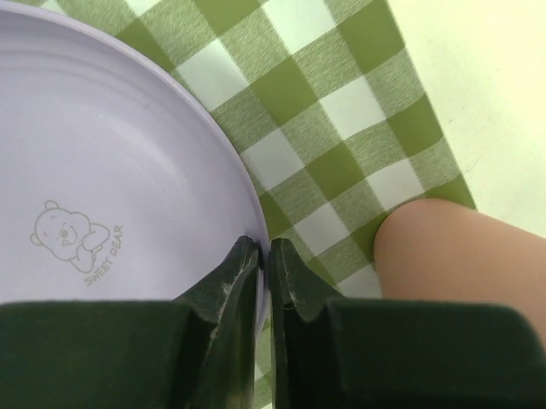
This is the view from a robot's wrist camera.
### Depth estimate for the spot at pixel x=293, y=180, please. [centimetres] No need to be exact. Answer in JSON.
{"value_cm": 18}

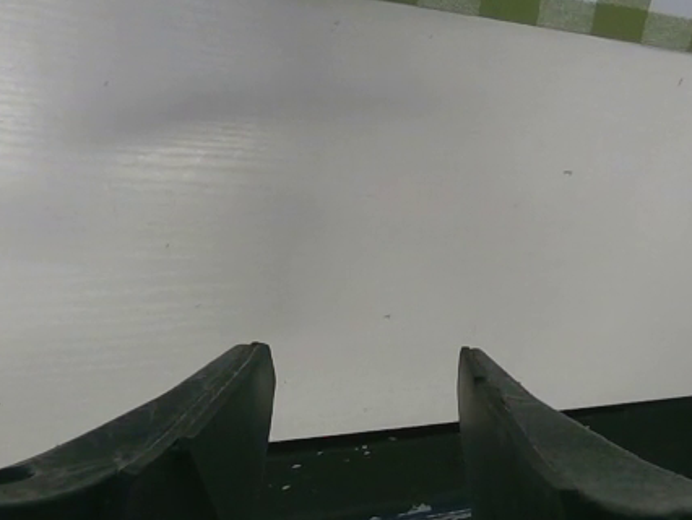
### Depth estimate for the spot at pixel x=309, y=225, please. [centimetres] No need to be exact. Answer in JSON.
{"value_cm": 26}

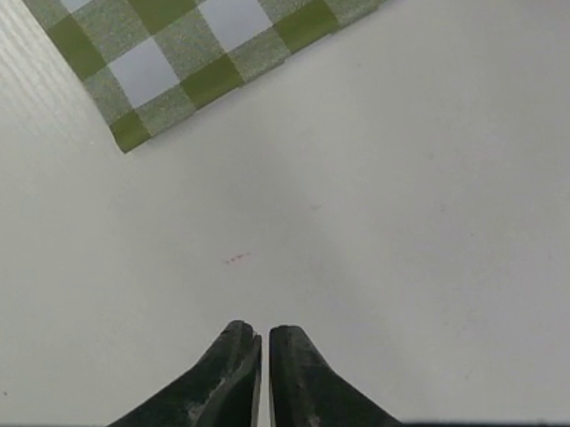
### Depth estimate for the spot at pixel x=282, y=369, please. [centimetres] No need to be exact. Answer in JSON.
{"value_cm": 10}

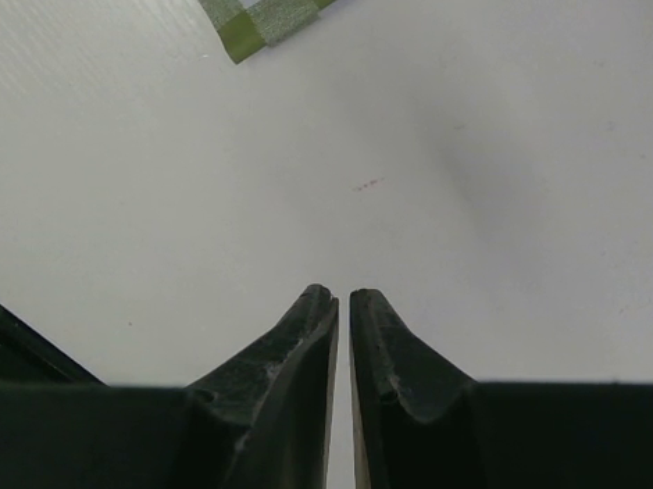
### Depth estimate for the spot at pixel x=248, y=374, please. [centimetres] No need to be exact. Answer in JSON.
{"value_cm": 8}

